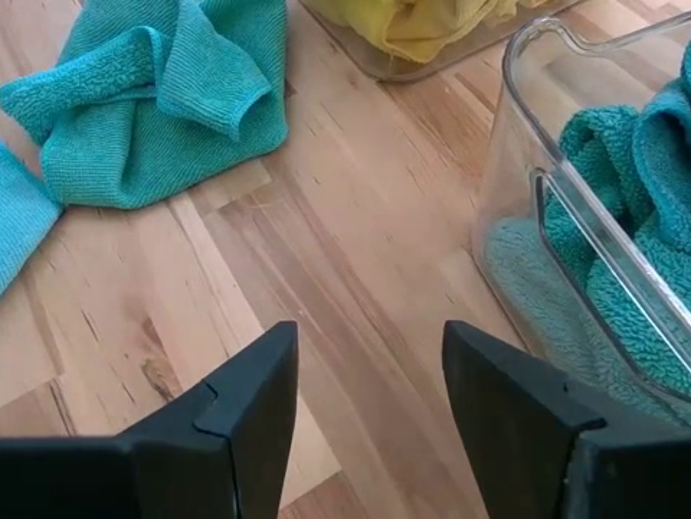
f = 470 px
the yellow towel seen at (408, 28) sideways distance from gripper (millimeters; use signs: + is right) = 33
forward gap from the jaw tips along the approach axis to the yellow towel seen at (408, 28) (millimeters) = 198
